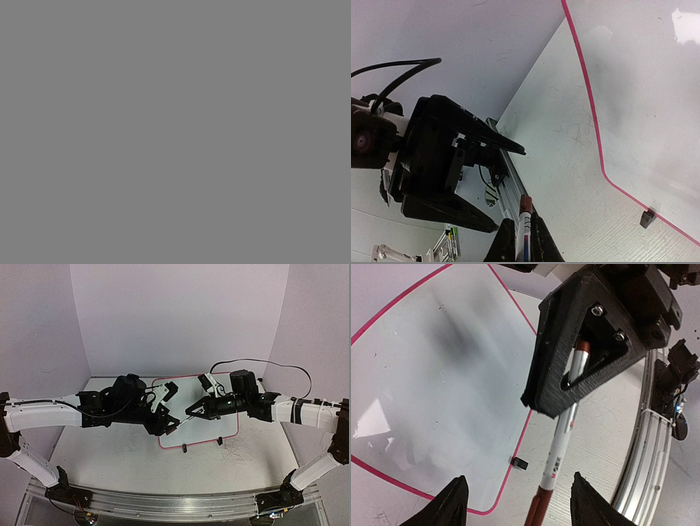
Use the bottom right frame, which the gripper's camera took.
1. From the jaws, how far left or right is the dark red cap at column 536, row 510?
10 millimeters right.
